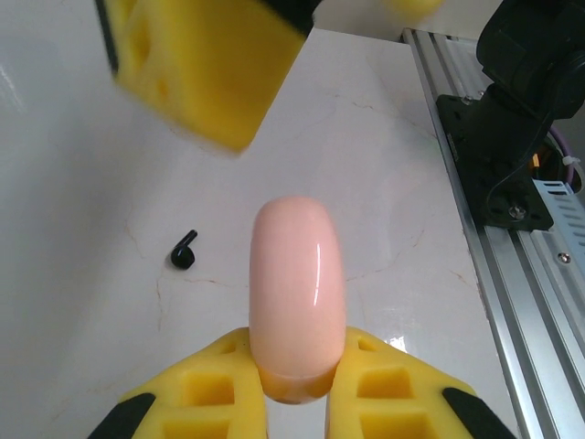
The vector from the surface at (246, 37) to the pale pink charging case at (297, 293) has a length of 6.5 cm.
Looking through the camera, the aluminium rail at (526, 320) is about 25.4 cm away.
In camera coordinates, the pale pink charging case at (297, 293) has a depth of 6.7 cm.
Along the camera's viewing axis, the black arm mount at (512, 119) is 31.2 cm out.
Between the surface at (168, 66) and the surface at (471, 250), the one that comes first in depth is the surface at (168, 66).
